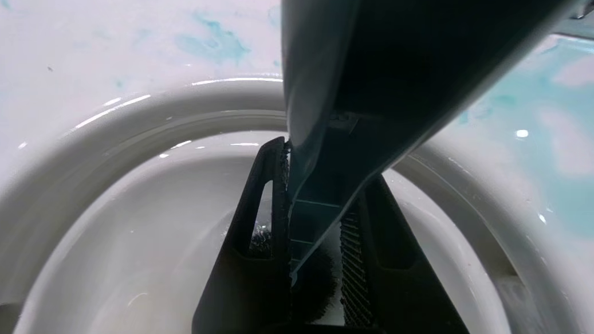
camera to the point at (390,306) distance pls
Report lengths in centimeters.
7.3
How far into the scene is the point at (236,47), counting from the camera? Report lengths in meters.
0.150
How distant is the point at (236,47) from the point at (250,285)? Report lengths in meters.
0.106
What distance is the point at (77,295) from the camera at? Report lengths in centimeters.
22.0
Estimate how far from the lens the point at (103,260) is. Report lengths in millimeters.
222
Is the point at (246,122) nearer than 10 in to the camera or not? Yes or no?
yes
